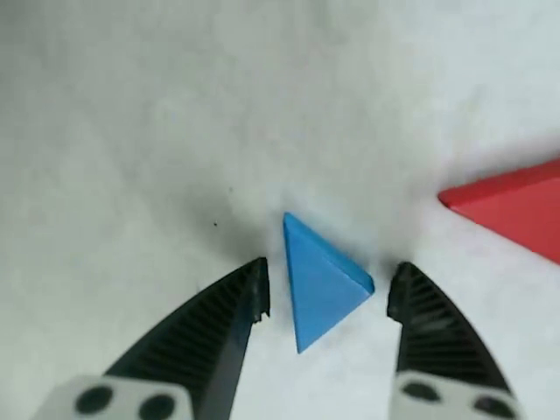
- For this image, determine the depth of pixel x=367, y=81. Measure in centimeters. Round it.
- Approximately 10cm.
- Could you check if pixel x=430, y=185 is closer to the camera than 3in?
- no
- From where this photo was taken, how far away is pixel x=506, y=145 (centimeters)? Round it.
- Roughly 11cm from the viewpoint.
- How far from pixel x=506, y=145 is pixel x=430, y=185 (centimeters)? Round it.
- 2cm
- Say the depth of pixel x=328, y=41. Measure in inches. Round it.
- Its depth is about 4in.
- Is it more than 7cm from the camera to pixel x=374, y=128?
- yes
